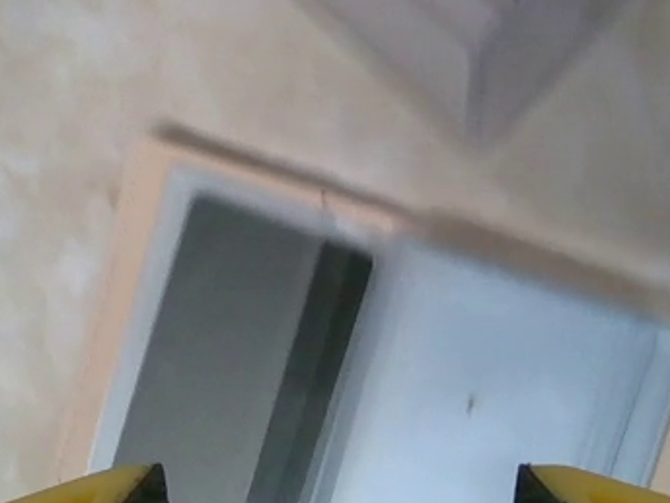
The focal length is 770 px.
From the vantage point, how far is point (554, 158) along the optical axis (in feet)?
0.57

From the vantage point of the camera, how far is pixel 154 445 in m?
0.21

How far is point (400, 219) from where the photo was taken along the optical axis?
18.9 centimetres

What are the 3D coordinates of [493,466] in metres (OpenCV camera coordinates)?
(0.035, 0.047, 0.171)

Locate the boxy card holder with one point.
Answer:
(552, 30)

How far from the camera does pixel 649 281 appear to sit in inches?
6.60

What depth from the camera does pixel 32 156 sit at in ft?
0.77

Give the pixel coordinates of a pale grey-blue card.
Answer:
(513, 420)

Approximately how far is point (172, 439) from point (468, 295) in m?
0.09

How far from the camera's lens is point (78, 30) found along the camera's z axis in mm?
227

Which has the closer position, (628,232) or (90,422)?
(628,232)

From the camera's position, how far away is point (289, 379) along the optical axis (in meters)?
0.19

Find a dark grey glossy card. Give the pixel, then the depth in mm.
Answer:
(211, 344), 200 mm

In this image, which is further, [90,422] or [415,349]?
[90,422]

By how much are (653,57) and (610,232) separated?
1.57 inches

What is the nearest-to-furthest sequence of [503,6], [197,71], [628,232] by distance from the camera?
1. [503,6]
2. [628,232]
3. [197,71]

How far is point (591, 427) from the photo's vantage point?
16.4cm

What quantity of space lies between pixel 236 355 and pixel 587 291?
8.7 centimetres

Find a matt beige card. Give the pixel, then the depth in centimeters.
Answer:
(125, 299), 21.2 centimeters

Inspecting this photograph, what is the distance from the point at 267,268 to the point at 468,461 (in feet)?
0.22

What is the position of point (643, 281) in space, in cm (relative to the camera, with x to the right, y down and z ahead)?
(6.8, 0.7, 16.8)
